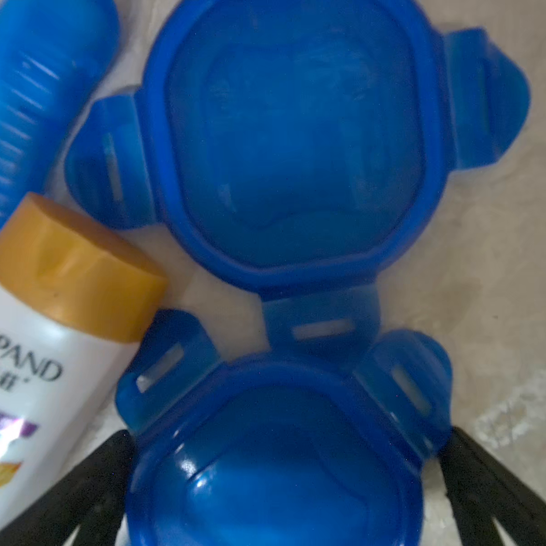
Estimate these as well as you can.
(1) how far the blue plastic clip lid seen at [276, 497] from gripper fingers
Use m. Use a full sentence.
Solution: Right now, the blue plastic clip lid seen at [276, 497] is 0.018 m from the gripper tips.
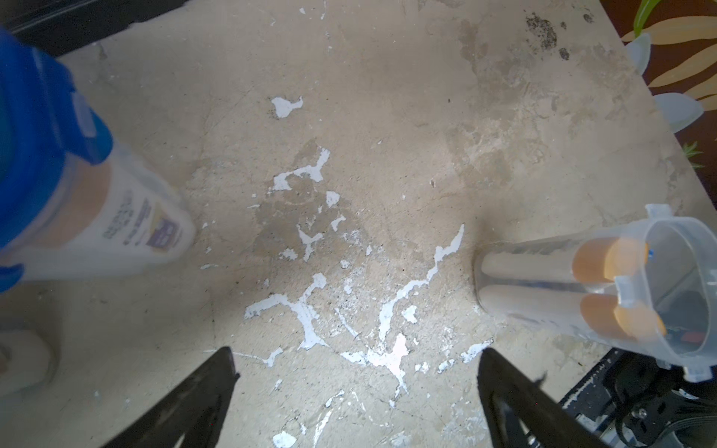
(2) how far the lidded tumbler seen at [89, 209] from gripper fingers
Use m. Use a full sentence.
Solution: Right now, the lidded tumbler seen at [89, 209] is 0.121 m from the gripper tips.
